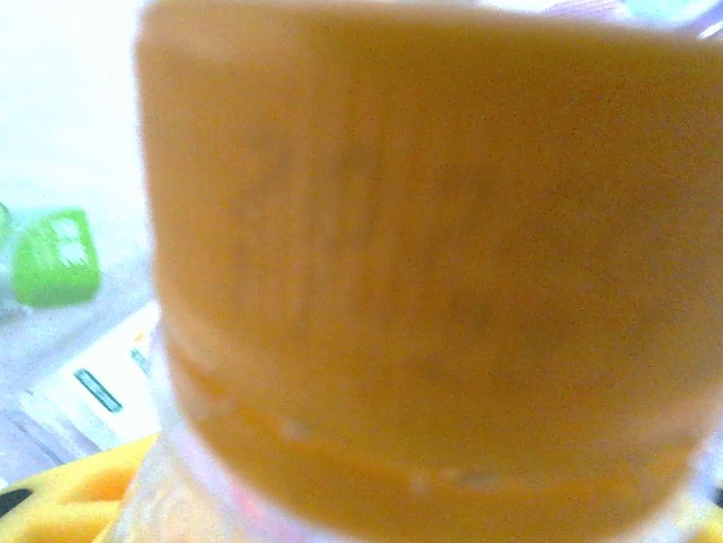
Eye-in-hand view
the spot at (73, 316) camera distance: 0.276 metres.
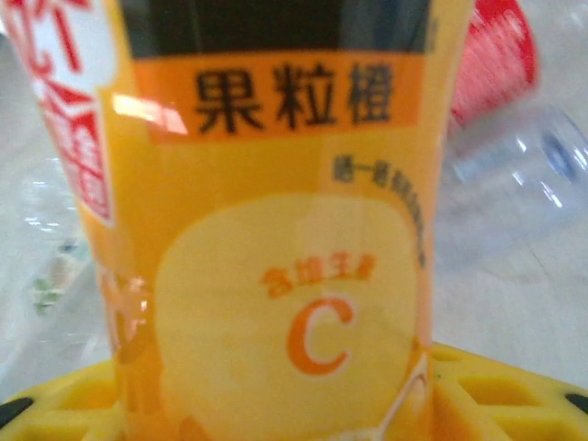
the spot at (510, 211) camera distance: 0.193 metres.
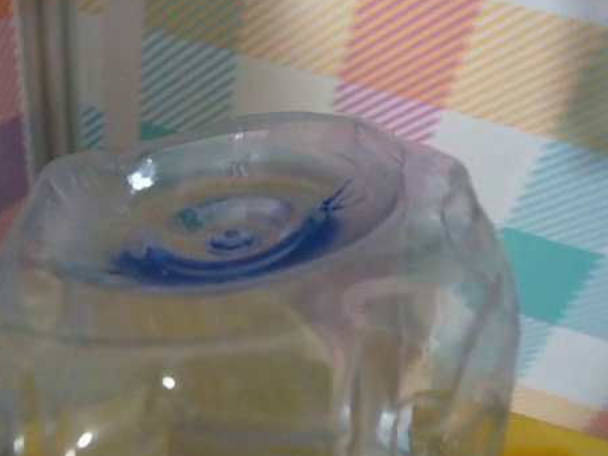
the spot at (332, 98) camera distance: 0.440 metres.
